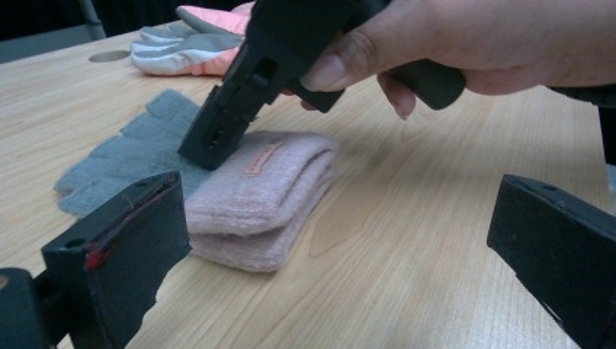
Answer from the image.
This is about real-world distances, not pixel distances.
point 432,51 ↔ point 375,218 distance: 3.5in
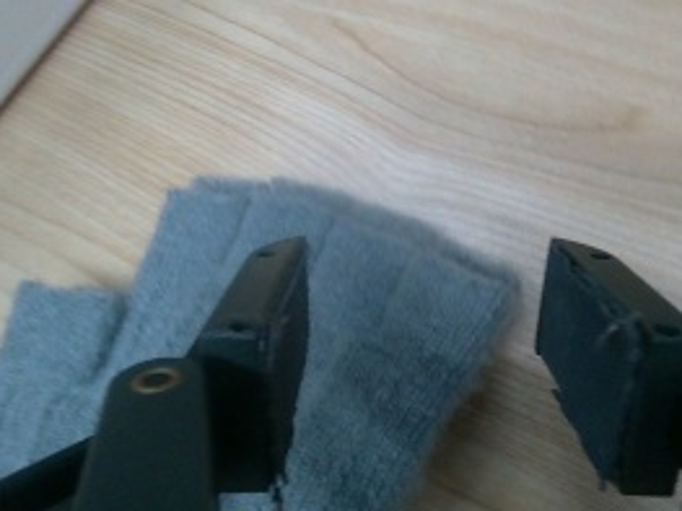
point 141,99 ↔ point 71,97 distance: 1.1in
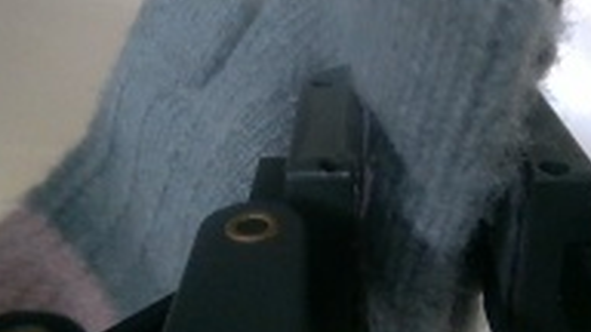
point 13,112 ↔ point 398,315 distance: 6.9in
